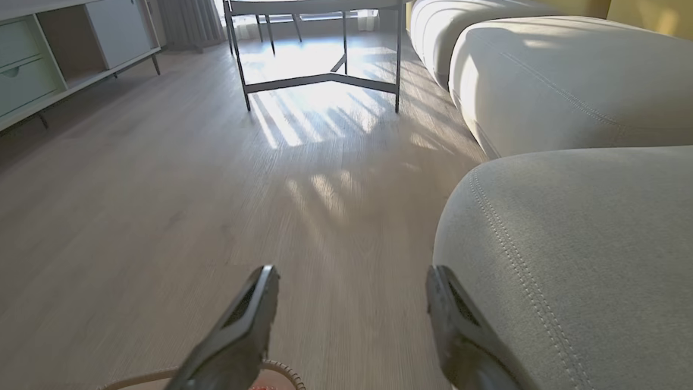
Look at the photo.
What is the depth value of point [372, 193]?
Somewhere near 41.9 in.
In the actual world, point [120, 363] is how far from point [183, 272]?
9.3 in or so.
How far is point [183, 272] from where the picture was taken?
It's 33.3 in away.
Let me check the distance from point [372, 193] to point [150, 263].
Best guess: 23.4 in.
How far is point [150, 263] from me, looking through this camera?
Estimated at 34.6 in.
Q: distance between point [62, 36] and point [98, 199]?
Roughly 47.0 in.
